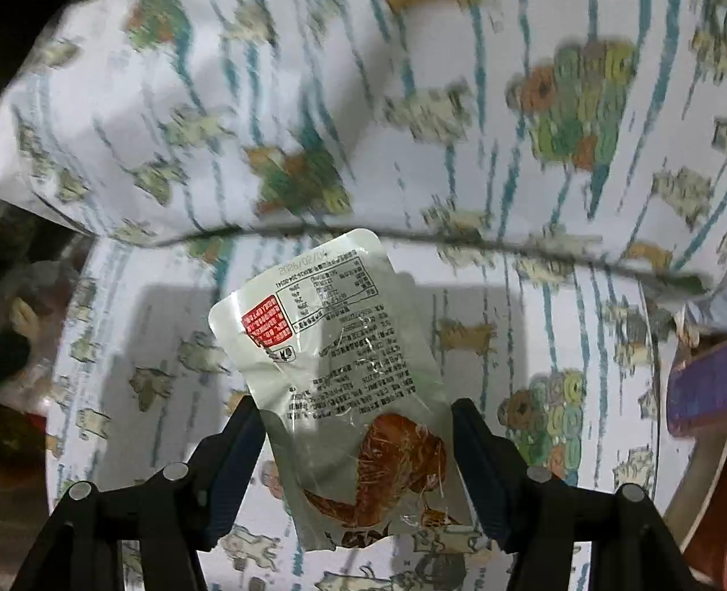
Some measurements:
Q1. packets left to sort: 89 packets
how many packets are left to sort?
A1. there are 89 packets left to sort.

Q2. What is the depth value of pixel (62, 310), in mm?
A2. I'd say 377 mm.

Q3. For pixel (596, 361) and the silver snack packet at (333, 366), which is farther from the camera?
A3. My answer is pixel (596, 361).

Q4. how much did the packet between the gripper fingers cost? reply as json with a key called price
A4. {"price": "can't tell from the photo"}

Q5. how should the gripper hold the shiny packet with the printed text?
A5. gently by its sides, without puncturing it

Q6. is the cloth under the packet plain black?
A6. no, it's white with a pattern

